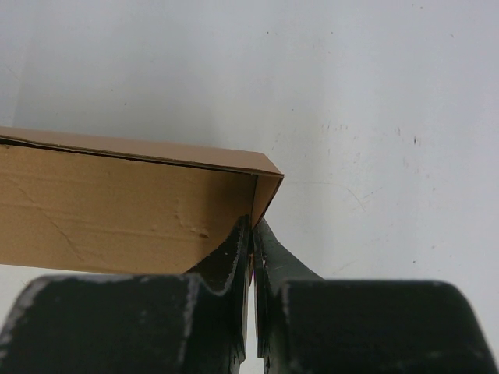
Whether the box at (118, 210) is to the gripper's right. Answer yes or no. No.
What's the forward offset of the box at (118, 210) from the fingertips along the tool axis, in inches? That'd be 0.5 in.
